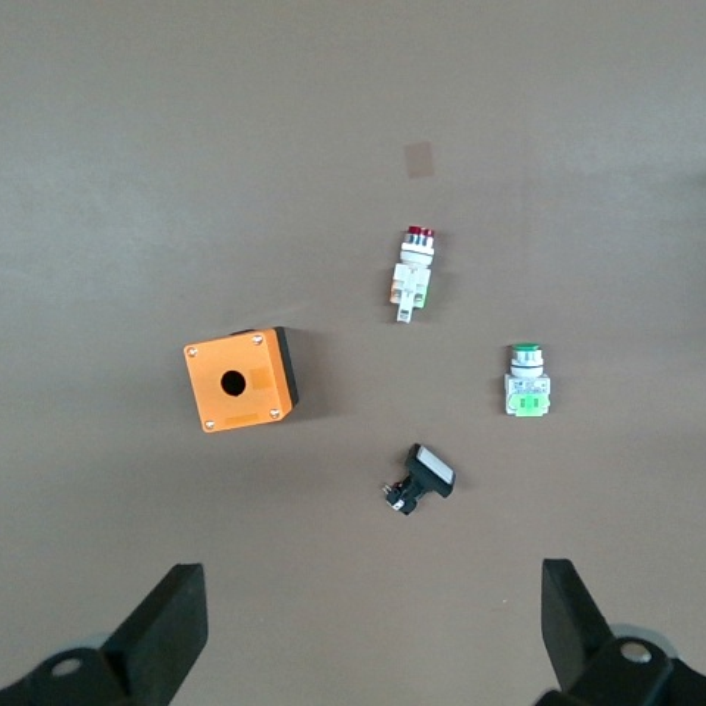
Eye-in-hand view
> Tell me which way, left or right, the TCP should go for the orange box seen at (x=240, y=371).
Left.
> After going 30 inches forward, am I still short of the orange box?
Nope.
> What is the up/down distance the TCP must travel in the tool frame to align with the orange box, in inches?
1.0 inches up.
